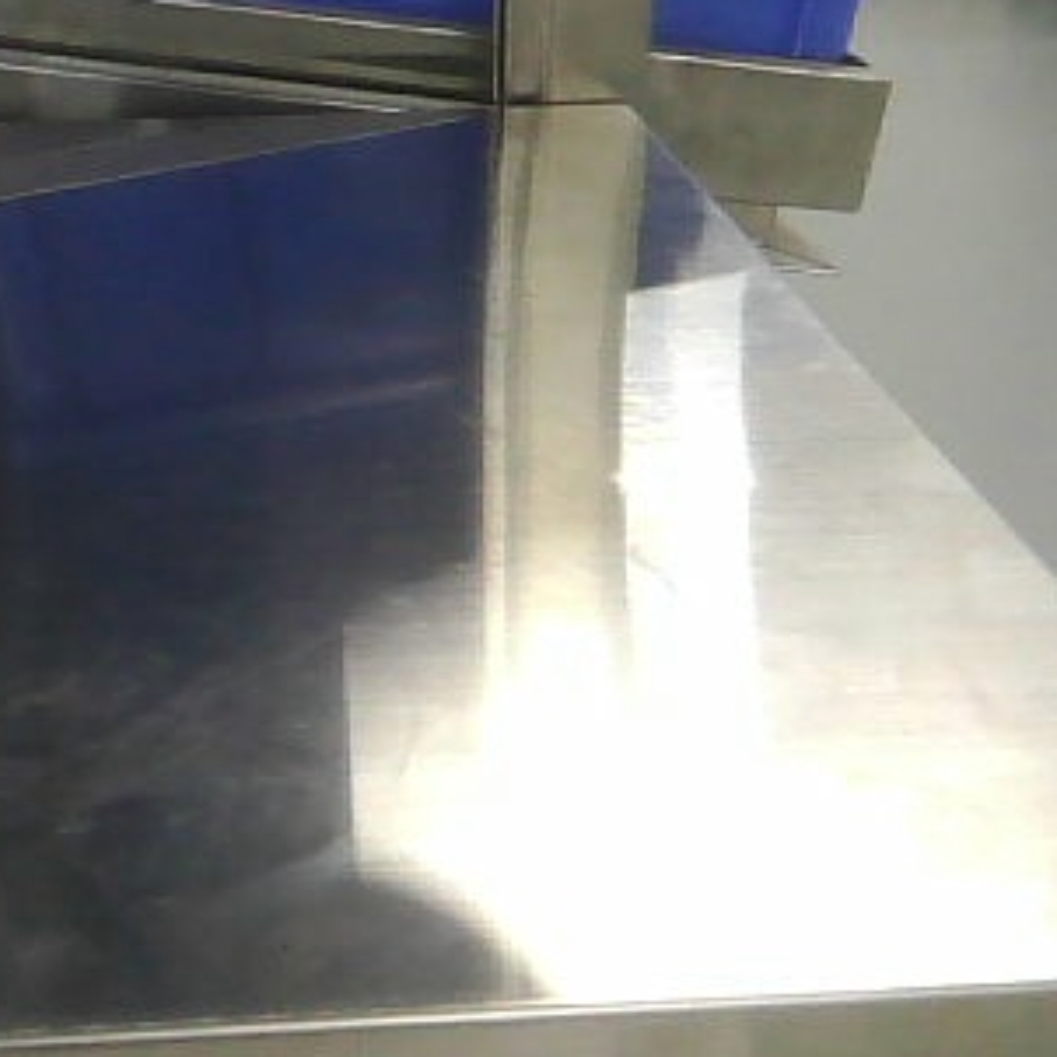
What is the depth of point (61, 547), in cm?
39.9
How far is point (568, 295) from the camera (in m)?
0.797
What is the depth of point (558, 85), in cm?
76.5
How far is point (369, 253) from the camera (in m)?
0.882
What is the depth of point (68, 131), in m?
0.768
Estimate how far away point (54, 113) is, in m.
0.765
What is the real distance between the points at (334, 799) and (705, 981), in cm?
7.5
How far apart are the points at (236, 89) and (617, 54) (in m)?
0.178
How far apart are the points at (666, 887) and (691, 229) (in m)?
0.669
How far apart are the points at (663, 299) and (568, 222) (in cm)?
14.0
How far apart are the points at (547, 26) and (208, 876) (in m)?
0.544
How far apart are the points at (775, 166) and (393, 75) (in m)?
0.192
